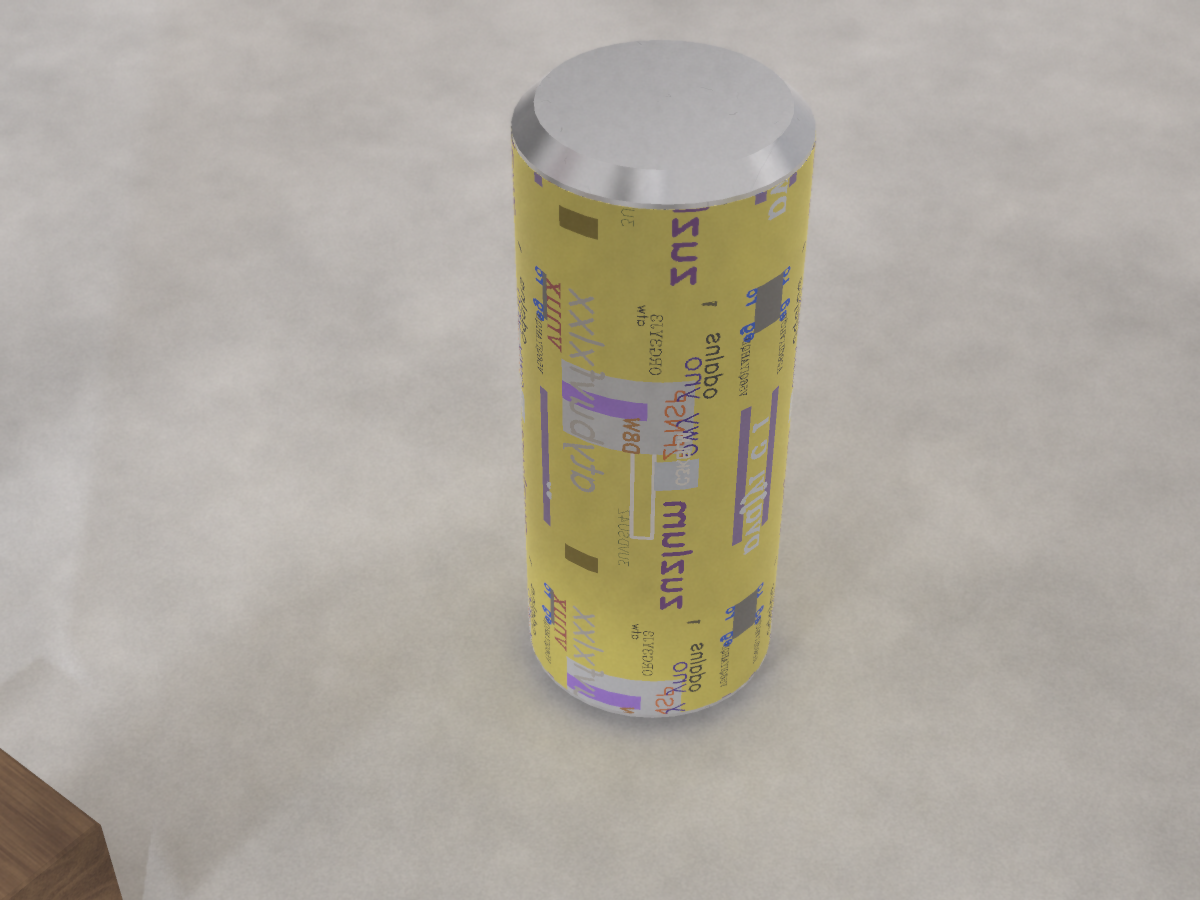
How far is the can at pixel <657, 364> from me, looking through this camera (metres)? About 0.309 m.
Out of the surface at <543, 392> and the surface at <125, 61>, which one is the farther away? That's the surface at <125, 61>.
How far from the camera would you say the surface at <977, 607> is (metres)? 0.400 m from the camera.
